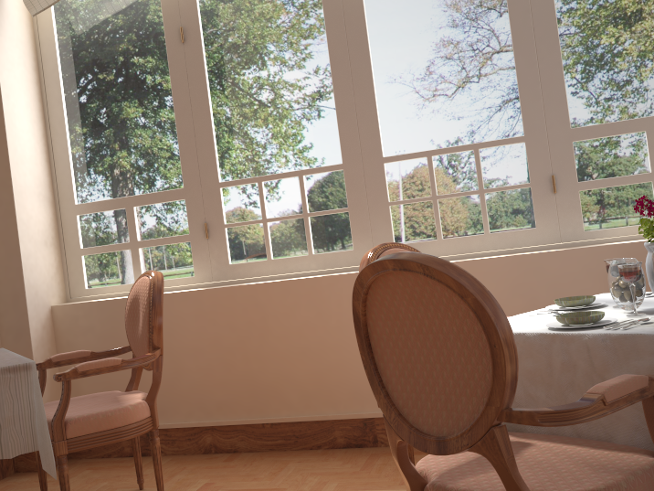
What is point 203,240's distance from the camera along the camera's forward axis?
160 inches

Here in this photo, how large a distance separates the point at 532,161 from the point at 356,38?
0.99m

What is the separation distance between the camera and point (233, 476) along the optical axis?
3.50 meters

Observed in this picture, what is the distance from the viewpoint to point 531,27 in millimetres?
3621

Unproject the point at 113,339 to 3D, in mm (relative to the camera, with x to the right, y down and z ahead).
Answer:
(-1077, 476, 4043)

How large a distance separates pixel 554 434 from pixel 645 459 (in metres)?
0.31

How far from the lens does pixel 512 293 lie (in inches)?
140

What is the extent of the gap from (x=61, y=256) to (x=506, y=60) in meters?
2.47

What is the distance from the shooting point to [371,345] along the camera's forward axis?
1.78m

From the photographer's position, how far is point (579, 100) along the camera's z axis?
11.8 feet

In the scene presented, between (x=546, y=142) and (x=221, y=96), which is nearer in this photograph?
(x=546, y=142)

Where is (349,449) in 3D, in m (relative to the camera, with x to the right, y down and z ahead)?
(0.10, 0.93, 3.74)

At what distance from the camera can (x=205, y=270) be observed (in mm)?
4061

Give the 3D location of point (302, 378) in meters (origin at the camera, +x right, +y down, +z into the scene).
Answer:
(-0.11, 0.62, 3.80)

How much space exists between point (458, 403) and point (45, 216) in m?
3.12

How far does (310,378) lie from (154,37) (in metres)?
1.89

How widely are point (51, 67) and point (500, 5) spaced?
7.61 feet

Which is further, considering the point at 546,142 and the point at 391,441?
the point at 546,142

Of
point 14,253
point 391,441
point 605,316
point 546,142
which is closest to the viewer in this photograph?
point 391,441

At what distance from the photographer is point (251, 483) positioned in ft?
11.1

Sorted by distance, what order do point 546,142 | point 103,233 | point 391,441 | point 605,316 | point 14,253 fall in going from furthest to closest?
point 103,233 > point 14,253 > point 546,142 > point 605,316 > point 391,441

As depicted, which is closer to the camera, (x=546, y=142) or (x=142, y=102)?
(x=546, y=142)

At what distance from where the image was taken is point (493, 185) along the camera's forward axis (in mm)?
3700
